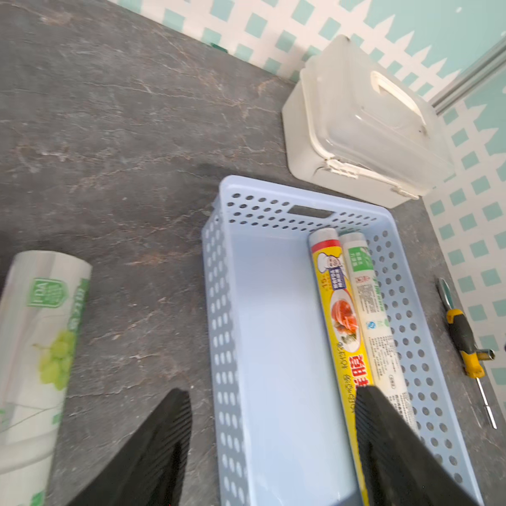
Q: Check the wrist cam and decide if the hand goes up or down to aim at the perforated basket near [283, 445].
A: down
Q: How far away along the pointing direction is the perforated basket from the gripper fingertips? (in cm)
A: 10.5
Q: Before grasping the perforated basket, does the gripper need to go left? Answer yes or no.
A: no
